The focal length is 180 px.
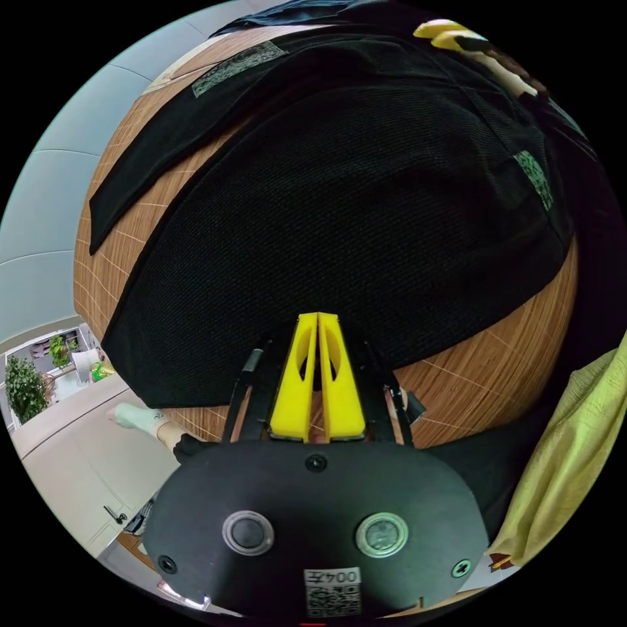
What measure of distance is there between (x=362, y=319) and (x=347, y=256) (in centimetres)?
9.0

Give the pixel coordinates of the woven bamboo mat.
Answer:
(509,366)

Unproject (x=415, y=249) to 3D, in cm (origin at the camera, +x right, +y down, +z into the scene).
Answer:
(13.5, -9.7, 22.3)

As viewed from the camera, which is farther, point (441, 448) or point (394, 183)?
point (441, 448)

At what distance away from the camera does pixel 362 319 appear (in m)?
0.257

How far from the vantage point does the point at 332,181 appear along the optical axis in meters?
0.214

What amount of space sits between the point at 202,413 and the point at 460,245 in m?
0.626

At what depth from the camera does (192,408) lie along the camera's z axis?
0.374 m

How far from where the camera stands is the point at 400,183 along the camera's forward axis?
20.1cm

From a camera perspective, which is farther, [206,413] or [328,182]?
[206,413]

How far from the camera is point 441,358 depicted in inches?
10.45

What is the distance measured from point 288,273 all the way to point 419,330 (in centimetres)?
20.8

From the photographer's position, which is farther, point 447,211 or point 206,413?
point 206,413

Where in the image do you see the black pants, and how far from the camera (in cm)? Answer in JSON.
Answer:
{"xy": [353, 215], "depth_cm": 22.4}

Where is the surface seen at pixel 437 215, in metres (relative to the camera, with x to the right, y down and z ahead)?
(0.172, -0.148, 0.205)

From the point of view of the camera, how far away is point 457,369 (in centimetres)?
26.6

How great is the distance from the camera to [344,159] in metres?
0.203

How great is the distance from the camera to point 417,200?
20.4 centimetres

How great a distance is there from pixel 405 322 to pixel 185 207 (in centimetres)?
43.9
